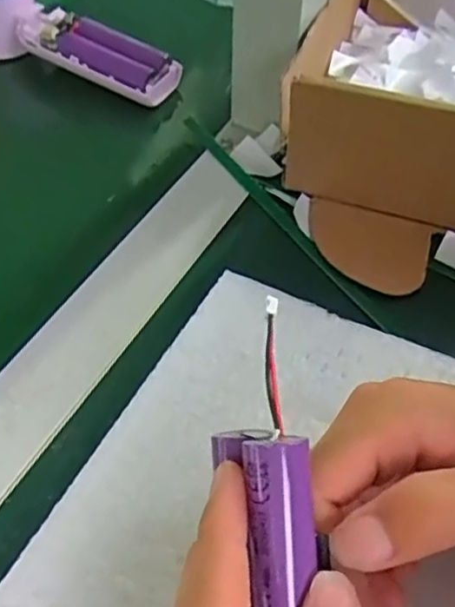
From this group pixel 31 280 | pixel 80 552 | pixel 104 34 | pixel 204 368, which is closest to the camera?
pixel 80 552

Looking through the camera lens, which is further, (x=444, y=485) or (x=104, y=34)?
(x=104, y=34)

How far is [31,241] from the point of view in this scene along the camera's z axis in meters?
0.767

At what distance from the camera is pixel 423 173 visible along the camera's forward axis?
33.9cm

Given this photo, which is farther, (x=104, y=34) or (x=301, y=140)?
(x=104, y=34)

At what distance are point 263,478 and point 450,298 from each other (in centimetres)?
19.8

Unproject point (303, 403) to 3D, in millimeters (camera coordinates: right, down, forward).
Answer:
(32, 42, 279)

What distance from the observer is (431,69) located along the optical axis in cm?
41.2

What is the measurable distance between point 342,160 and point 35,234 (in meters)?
0.495

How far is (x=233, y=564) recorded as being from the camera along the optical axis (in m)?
0.160

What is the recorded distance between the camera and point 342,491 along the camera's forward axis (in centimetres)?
18.6

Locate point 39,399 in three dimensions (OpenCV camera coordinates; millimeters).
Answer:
(-81, 42, 289)

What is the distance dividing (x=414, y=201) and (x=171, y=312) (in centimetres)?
14.4

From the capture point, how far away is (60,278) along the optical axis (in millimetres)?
786

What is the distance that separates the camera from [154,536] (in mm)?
239

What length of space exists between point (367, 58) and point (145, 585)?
0.339 m

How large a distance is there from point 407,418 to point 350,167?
7.68 inches

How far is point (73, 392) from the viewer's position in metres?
0.291

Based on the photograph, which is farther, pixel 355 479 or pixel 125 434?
pixel 125 434

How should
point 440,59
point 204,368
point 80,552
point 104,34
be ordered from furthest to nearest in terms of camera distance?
1. point 104,34
2. point 440,59
3. point 204,368
4. point 80,552

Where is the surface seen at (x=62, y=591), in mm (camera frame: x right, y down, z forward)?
(-57, 100, 225)

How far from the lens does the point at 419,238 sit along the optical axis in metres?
0.369

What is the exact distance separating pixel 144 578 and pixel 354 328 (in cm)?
14.3
